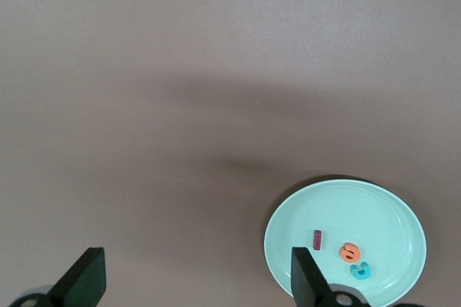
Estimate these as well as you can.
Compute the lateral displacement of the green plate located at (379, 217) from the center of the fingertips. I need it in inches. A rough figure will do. right: 9
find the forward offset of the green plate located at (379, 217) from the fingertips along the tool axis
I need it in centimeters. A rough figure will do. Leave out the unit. 23
